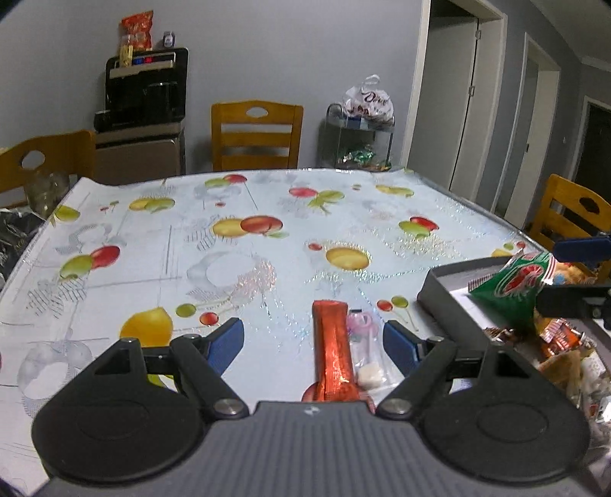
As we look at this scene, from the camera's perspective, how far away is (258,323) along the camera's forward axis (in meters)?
0.246

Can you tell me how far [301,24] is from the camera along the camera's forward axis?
107.6 cm

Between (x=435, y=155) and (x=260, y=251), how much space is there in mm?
2552

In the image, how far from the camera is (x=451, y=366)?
0.268 feet

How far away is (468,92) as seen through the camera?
73.48 inches

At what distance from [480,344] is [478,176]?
236.9cm

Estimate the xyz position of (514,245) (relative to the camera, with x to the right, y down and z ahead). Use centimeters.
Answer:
(36.7, -1.9, 41.4)

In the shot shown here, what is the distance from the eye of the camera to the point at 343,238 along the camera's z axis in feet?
1.297

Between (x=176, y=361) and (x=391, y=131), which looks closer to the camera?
(x=176, y=361)

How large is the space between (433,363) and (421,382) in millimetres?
13

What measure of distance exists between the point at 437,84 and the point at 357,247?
2582 millimetres

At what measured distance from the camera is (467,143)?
6.763 feet

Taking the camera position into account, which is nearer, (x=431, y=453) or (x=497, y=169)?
(x=431, y=453)

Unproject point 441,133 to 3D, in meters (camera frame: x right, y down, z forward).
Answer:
(1.204, -1.116, 2.244)

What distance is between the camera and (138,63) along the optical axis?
870mm

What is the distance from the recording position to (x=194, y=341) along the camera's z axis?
0.322 feet

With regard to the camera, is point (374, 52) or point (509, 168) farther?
point (509, 168)

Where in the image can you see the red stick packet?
[332, 356]
